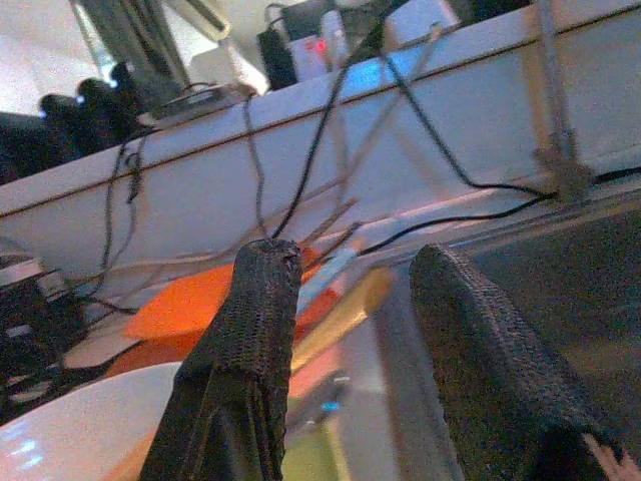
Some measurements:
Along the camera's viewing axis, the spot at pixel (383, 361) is 0.30 metres out.
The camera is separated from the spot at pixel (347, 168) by 0.52 metres.
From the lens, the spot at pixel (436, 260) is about 0.09 metres away.
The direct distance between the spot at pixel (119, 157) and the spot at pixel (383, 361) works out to 0.42 metres.
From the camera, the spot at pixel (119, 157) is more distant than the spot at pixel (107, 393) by 0.29 metres.
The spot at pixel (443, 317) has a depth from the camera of 0.08 metres.
